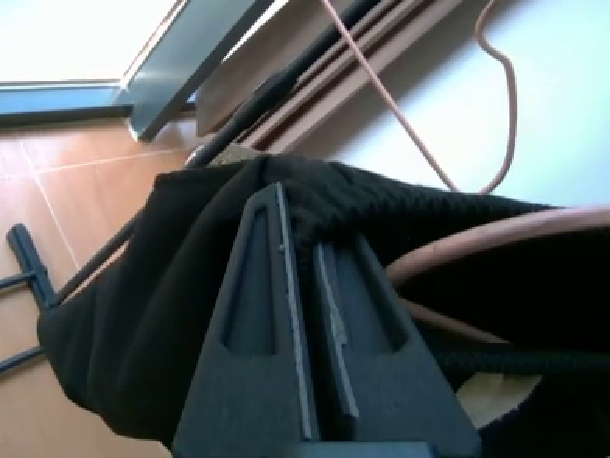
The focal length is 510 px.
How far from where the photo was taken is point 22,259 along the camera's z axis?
1.07 metres

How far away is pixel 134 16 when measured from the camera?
4.298ft

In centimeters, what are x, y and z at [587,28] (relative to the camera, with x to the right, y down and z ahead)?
(63.3, -45.2, 119.3)

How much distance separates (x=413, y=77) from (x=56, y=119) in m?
0.96

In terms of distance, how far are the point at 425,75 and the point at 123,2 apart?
80.7 cm

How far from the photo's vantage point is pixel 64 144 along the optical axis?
1.29m

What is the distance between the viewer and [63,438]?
0.98 m

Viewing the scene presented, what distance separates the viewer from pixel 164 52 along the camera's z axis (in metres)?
1.36

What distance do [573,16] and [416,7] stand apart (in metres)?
0.35

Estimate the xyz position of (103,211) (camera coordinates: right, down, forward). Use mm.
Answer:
(-532, -48, 1288)

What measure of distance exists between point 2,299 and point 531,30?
1356 mm

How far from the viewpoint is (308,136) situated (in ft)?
5.25

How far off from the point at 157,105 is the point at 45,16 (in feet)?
1.25

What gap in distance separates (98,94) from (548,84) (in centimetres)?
117.5

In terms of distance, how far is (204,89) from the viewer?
1.50 metres

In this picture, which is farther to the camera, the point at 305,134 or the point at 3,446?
the point at 305,134

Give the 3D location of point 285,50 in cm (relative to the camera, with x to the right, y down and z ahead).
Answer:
(-5.3, -46.2, 130.5)

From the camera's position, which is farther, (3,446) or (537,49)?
(537,49)

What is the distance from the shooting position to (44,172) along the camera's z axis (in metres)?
1.22

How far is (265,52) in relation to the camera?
133.4 cm

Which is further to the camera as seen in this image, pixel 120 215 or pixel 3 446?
pixel 120 215
